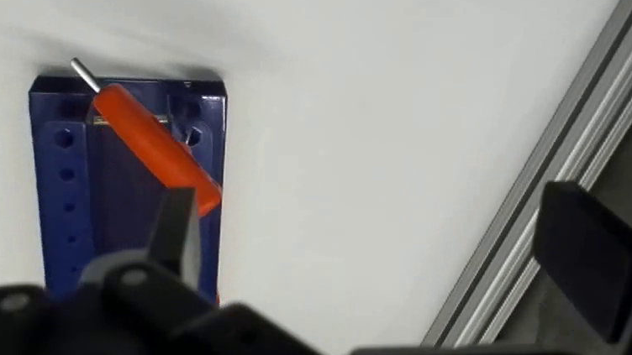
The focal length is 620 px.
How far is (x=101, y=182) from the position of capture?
444 mm

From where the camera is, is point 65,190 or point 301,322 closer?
point 65,190

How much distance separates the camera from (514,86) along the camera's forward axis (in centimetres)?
56.9

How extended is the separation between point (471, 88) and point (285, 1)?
0.615ft

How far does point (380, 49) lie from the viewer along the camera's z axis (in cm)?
52.1

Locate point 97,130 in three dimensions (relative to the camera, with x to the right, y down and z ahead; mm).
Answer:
(-156, -34, 433)

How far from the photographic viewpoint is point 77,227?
1.493ft

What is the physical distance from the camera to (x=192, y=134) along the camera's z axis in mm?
483

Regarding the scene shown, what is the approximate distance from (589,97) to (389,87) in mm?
198

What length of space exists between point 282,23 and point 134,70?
0.402 feet

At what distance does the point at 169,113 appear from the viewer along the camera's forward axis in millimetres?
478

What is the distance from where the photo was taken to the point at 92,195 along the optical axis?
1.467 feet

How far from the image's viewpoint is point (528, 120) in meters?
0.588

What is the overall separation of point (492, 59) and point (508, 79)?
0.027 m

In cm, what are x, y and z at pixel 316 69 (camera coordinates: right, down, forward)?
(0.0, -9.0, 51.5)

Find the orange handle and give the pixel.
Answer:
(156,151)
